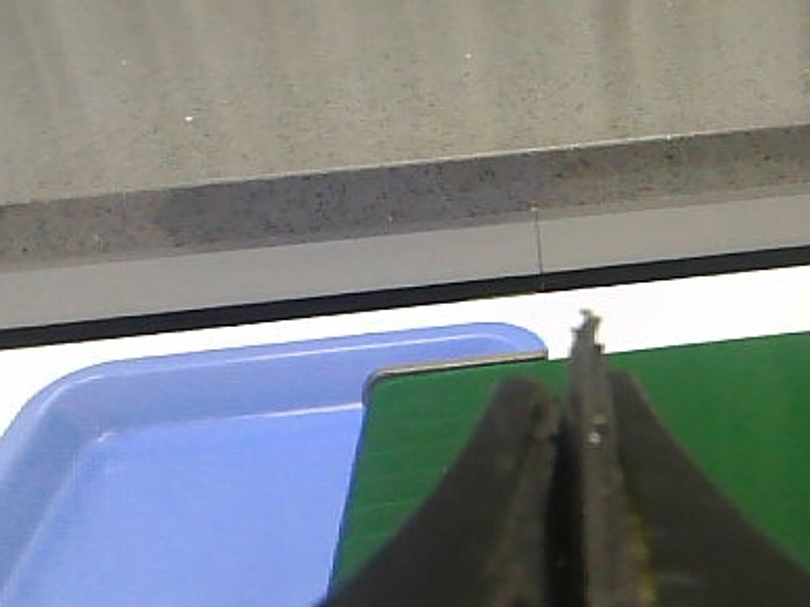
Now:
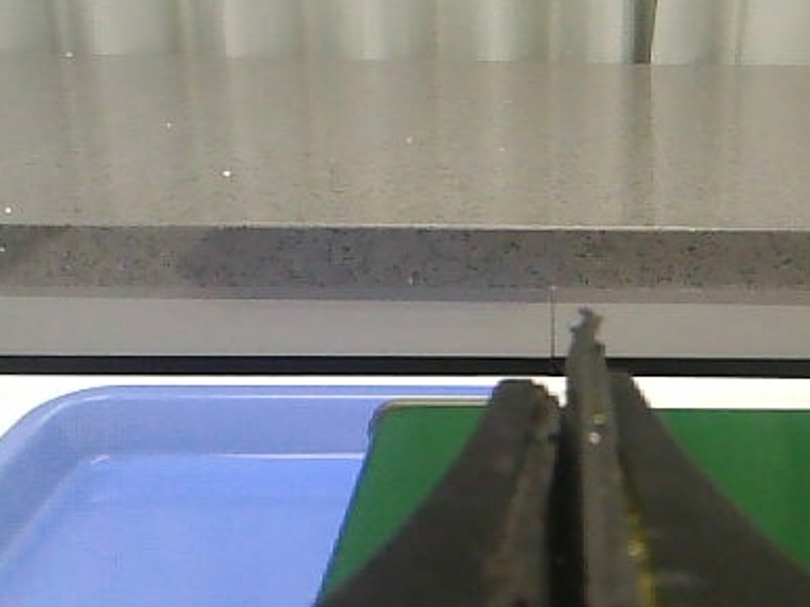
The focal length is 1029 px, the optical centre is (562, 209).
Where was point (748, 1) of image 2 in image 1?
out of view
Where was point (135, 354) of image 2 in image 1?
[126, 315]
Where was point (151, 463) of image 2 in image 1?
[158, 434]
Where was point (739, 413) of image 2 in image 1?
[726, 344]
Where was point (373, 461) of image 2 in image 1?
[370, 433]
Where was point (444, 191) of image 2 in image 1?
[413, 116]
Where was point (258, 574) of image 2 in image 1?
[275, 544]
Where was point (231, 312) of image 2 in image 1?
[215, 266]
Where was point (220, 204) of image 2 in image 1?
[186, 157]
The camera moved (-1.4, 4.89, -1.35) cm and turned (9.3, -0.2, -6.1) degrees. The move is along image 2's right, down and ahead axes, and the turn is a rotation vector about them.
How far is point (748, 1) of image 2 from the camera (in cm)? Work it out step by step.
Same point in image 1: out of view, so can't triangulate
Depth by eye: about 108.7 cm
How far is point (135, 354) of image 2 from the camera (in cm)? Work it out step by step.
Same point in image 1: (126, 315)
Lens distortion: small
Without the rotation = (126, 315) rotated by (-9.3, 0.2, 6.1) degrees = (101, 439)
Parallax in y = 439 - 354 = 85 px
Pixels from centre = 439 - 209 = 230 px
Depth = (focal length * move down - pixels from centre * move ahead) / parallax = (1029 * 4.89 - 230 * (-1.35)) / 85 = (5031.81 - (-310.5)) / 85 = 5342.31 / 85 = 62.9 cm
